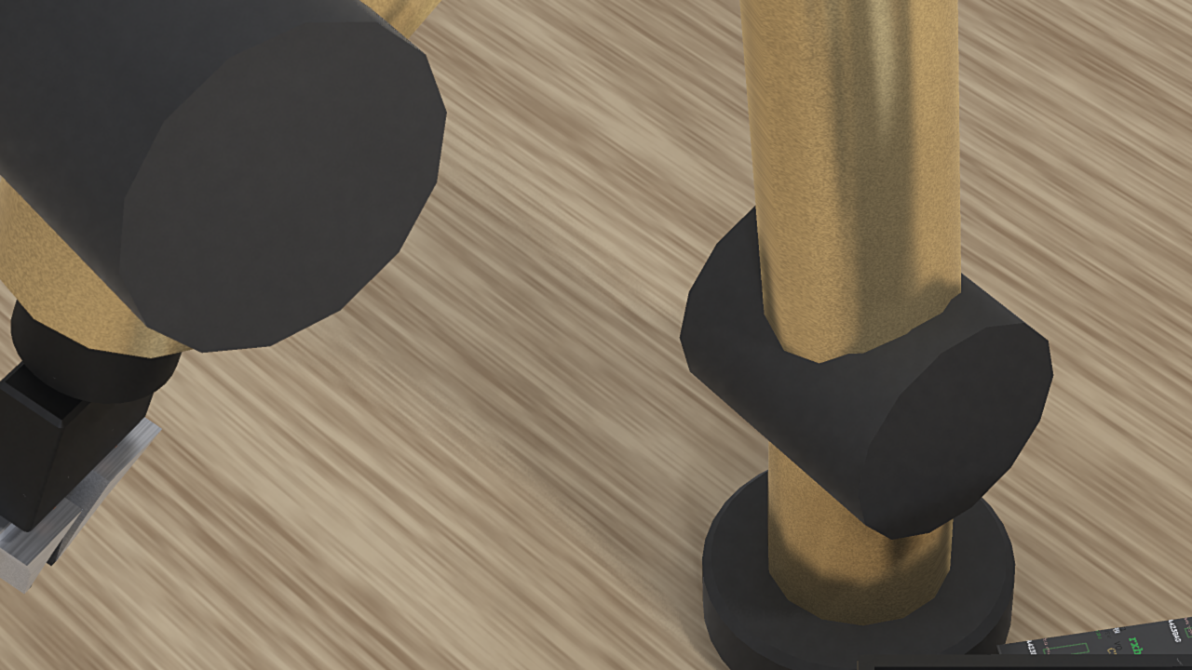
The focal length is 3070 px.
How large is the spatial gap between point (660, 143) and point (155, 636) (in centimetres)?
40.3

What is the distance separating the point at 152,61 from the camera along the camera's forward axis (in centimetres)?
79.5

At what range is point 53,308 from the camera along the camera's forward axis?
873 mm

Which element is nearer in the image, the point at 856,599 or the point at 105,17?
the point at 105,17

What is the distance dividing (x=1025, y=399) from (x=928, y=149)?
0.504 ft

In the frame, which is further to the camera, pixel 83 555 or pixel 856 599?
pixel 83 555

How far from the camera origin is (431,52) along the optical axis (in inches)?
65.64

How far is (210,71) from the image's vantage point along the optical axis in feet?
2.577

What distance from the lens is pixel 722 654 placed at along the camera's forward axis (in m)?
1.342

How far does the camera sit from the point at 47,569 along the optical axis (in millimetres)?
1404

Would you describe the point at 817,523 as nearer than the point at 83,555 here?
Yes

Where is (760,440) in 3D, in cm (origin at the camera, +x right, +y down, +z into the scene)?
(7.7, 5.0, 144.6)

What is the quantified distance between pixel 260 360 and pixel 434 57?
0.245 m

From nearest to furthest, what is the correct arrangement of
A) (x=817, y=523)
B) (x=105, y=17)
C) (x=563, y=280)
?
1. (x=105, y=17)
2. (x=817, y=523)
3. (x=563, y=280)

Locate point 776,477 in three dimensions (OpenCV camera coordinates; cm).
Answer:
(7.6, 6.0, 129.0)

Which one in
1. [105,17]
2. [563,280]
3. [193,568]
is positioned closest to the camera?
[105,17]

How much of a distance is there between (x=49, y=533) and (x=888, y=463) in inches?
14.90

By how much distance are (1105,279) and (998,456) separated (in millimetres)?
285

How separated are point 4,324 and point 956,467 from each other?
52.6 cm

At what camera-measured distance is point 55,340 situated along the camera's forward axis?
90.3 cm

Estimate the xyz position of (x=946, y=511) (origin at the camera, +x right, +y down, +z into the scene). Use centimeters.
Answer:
(14.4, 7.2, 125.6)

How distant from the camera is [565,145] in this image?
160.7 centimetres

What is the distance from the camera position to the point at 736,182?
158.0cm
